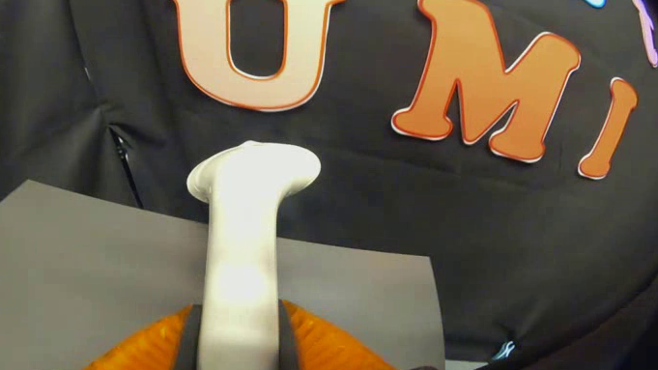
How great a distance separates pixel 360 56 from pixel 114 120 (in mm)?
621

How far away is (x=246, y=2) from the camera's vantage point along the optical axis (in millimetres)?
474

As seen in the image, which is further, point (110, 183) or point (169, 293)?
point (110, 183)

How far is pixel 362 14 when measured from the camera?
1.635 ft

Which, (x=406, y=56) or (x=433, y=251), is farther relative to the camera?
(x=433, y=251)

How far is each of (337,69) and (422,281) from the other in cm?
46.1

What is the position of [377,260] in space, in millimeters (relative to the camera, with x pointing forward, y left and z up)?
(310, -52, -85)

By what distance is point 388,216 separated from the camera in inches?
32.85

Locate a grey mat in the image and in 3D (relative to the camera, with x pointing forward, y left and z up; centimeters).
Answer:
(46, 285), at (19.0, 24.8, -11.3)

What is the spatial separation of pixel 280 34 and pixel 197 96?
0.817ft

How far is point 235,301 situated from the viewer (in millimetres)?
121

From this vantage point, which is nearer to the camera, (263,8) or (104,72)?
(263,8)

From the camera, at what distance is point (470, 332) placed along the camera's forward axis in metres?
1.160

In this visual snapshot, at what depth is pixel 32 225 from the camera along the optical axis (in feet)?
0.796

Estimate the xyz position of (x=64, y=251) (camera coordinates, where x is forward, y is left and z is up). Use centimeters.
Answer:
(23.0, 25.9, -8.2)

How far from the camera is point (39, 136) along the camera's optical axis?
0.481m

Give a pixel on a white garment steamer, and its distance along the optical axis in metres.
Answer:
(241, 274), 0.134 metres

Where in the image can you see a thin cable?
(124, 159)

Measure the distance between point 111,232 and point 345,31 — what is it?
1.737 feet

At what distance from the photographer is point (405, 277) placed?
0.982 feet
